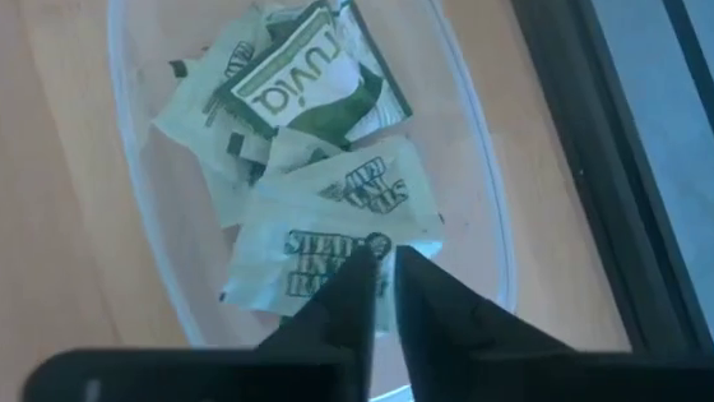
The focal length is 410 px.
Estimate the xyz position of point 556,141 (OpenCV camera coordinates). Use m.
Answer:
(0.085, -0.025, 0.179)

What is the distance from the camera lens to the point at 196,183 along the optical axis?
0.144 metres

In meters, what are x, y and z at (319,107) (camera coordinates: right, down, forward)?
(-0.014, -0.033, 0.147)

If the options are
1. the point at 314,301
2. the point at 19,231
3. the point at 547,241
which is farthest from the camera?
the point at 547,241

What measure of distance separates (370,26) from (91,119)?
10.7cm

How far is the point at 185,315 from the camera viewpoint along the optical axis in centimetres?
13.8

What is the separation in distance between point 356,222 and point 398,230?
0.048 ft

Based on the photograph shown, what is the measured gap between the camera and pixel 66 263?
132mm

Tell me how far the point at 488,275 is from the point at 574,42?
0.320ft

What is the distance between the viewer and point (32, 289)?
0.129 metres

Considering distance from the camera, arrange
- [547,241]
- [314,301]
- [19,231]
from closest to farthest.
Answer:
[314,301] < [19,231] < [547,241]

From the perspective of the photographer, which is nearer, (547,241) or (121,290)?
(121,290)

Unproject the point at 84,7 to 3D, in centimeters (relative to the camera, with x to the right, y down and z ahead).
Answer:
(-9.6, -6.8, 14.2)

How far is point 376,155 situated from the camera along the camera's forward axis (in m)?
0.145

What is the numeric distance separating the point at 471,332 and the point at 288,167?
0.094 metres

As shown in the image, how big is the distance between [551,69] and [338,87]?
9.2 centimetres

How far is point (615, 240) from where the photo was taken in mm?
172

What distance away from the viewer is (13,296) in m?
0.127

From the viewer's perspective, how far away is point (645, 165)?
166 millimetres

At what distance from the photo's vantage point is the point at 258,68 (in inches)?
5.60

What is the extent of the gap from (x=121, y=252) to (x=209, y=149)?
4.6cm

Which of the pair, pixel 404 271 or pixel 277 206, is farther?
pixel 277 206

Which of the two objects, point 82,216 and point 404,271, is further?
point 82,216
